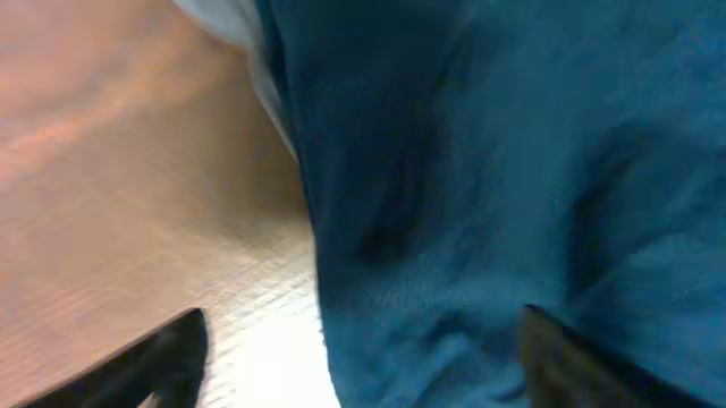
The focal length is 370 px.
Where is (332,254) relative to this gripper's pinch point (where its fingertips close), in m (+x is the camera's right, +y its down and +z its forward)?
(-0.011, -0.014, 0.054)

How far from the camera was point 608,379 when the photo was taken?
0.06 meters

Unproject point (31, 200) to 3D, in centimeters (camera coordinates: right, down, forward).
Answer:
(-12.9, -0.1, 14.3)

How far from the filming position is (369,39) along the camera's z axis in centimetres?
14.2

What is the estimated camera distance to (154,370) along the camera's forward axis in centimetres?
7.4

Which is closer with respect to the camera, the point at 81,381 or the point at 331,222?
the point at 81,381

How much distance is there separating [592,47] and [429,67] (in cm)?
6.7

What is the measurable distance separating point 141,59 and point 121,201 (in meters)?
0.06

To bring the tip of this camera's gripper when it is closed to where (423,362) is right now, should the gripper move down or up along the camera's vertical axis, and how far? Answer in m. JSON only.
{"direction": "down", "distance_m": 0.033}

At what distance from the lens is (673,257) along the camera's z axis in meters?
0.15

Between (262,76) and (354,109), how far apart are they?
37 millimetres

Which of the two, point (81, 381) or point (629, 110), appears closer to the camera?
point (81, 381)

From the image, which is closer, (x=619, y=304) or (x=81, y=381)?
(x=81, y=381)

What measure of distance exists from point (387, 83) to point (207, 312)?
0.382 feet

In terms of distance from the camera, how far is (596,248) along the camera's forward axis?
15.5 cm

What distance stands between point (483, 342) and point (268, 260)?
0.318 feet

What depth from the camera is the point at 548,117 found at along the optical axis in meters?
0.15

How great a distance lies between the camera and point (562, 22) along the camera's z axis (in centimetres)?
14.4

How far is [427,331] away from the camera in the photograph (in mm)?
155

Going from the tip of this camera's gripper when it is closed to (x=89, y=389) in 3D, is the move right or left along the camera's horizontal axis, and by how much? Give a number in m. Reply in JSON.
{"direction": "left", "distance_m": 0.044}

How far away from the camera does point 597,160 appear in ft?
0.50

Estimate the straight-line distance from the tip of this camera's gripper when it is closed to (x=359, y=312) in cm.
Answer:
5.9

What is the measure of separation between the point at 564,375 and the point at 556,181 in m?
0.10

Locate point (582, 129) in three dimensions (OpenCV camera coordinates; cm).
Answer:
(9.2, -3.0, 15.1)

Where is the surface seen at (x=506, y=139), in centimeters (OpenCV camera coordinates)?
(6.0, -2.6, 15.1)
